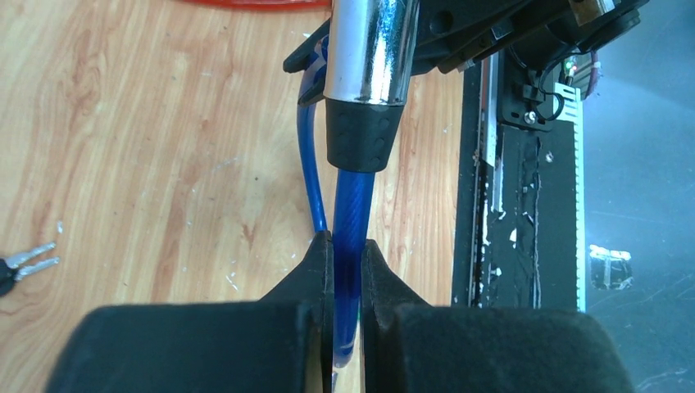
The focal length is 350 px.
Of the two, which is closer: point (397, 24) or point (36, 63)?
point (397, 24)

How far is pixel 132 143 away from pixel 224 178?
8.4cm

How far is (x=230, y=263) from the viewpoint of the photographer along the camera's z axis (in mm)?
311

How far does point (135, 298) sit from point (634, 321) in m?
0.51

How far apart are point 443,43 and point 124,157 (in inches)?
11.16

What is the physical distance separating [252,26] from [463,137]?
252 millimetres

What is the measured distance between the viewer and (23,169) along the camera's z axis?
0.29m

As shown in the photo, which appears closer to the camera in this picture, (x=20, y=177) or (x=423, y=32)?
(x=423, y=32)

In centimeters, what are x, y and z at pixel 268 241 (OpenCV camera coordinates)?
(-7.8, 3.8, 32.2)

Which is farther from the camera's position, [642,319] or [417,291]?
[642,319]

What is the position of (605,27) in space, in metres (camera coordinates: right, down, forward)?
(0.231, -0.159, 0.321)

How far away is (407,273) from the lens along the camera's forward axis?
1.139ft

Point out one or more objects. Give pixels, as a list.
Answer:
- cable [353,213]

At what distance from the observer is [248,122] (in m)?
0.34

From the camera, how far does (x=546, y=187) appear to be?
1.315 ft

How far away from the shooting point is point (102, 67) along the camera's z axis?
12.45 inches

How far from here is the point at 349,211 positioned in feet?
0.38

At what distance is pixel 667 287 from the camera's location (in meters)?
0.41
